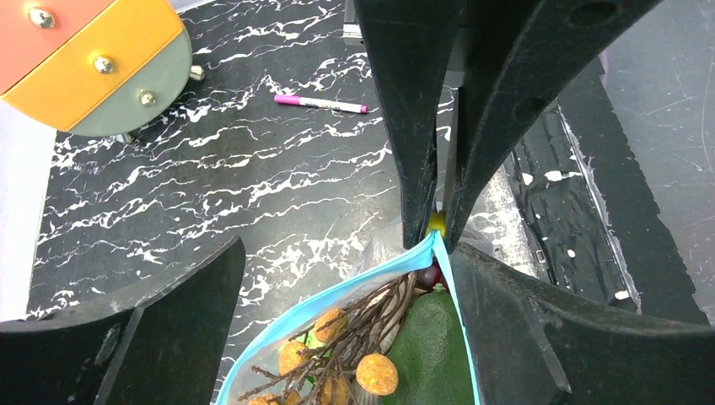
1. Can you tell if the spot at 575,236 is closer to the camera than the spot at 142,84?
Yes.
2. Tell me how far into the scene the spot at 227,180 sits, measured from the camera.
About 0.521 metres.
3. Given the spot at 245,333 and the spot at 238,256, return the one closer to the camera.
The spot at 238,256.
